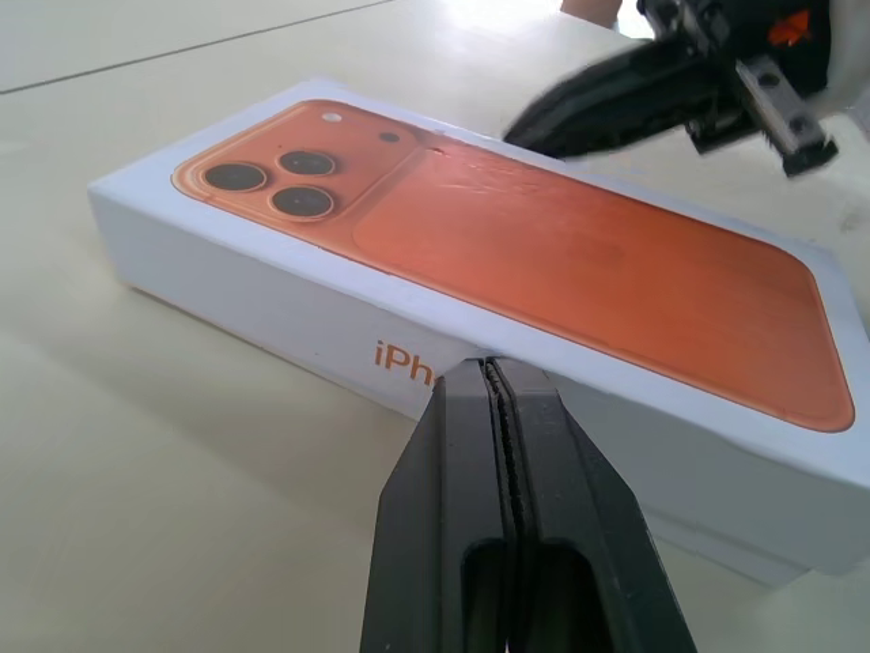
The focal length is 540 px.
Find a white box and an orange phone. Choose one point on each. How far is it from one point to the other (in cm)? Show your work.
White box: pixel (753, 490), depth ≈ 10.3 cm
Orange phone: pixel (741, 305), depth ≈ 13.0 cm
Offset across the image ≈ 3.9 cm
Depth offset = 13.0 - 10.3 = 2.7 cm
Straight-line distance = √(offset across the image² + depth offset²) = √(3.9² + 2.7²) = 4.7 cm
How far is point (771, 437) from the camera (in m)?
0.10
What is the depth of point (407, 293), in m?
0.11
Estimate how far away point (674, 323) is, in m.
0.12
